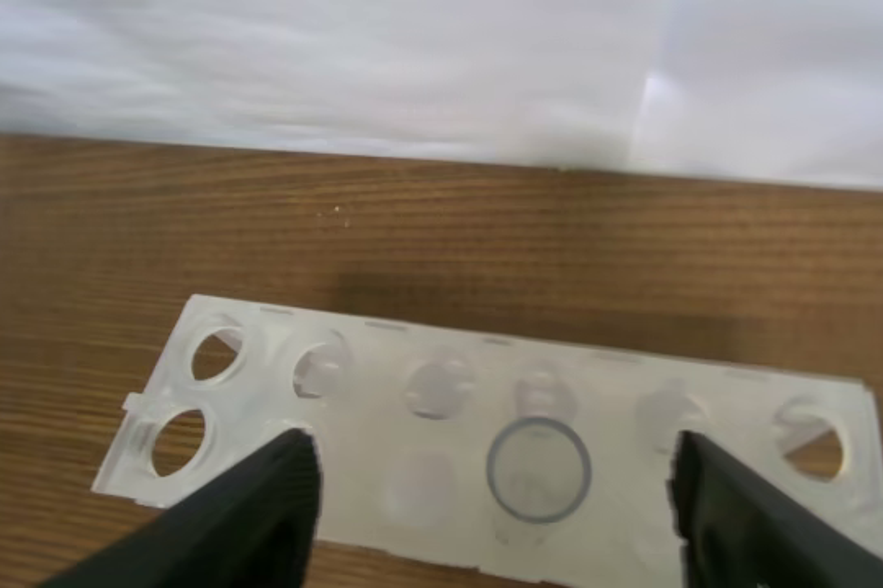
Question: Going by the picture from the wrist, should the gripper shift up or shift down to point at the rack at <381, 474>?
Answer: Shift down, then it points at the rack at <381, 474>.

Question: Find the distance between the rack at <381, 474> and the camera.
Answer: 12.7 centimetres from the camera.

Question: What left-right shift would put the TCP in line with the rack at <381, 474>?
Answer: Just about 2.7 centimetres to the left.

